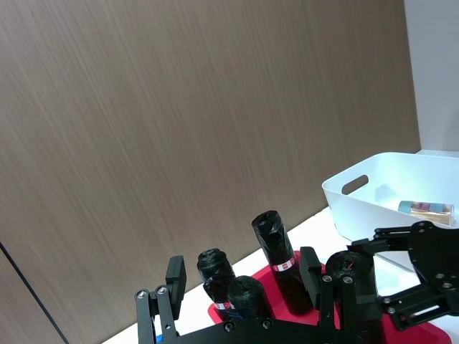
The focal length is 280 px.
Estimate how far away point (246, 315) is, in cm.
27.3
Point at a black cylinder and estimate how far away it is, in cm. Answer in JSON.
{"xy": [268, 225], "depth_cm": 39.5}
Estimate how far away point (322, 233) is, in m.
0.611
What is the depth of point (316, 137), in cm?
66.6
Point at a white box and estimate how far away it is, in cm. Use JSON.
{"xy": [399, 175], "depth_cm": 60.9}
